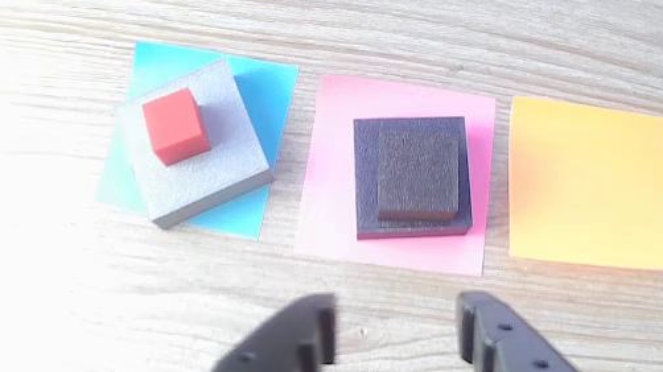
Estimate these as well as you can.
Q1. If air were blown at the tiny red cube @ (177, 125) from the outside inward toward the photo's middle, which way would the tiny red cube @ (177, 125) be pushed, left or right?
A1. right

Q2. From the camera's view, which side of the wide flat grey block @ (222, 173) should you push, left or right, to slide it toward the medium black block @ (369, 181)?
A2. left

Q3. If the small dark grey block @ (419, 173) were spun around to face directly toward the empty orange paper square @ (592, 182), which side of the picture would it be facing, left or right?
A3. right

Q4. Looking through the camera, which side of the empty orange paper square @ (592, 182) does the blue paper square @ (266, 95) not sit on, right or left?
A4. right

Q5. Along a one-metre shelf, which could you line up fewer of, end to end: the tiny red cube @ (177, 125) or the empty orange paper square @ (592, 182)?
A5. the empty orange paper square

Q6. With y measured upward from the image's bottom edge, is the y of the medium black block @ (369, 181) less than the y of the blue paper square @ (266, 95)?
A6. yes

